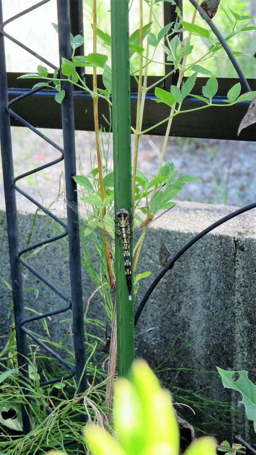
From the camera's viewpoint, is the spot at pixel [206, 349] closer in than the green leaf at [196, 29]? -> no
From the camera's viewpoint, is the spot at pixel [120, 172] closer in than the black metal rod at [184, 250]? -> yes
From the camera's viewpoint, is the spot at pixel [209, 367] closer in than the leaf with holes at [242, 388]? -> no
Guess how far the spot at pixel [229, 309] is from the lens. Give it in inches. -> It's about 21.3 inches away.
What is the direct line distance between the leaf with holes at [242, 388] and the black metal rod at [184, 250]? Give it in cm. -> I get 9.0 centimetres.
